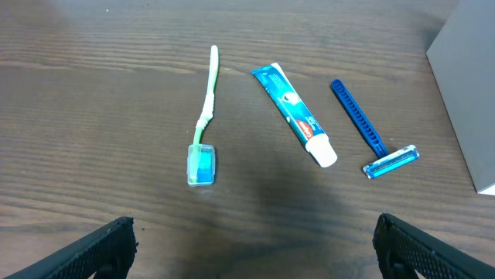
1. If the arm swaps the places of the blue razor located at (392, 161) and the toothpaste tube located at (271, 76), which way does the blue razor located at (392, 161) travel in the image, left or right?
left
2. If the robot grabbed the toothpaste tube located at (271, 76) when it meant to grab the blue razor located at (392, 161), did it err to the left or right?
left
